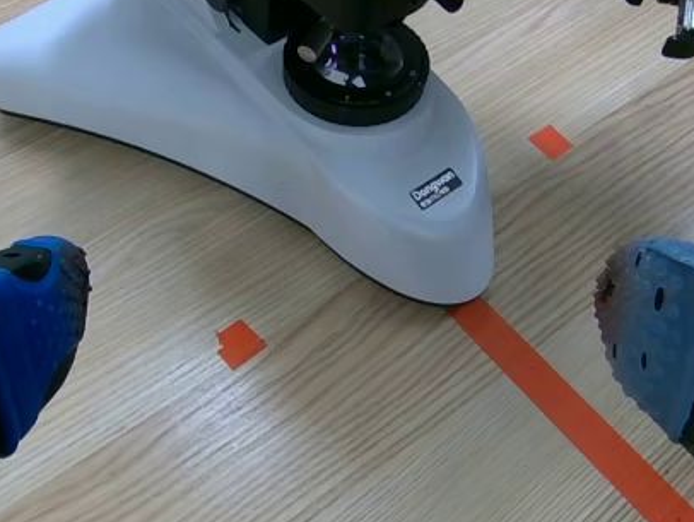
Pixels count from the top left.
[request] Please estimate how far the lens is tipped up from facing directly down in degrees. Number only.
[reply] 33
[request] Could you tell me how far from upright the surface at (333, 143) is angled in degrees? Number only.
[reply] 59
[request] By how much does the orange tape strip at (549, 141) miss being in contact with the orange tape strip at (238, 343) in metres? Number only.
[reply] 0.20
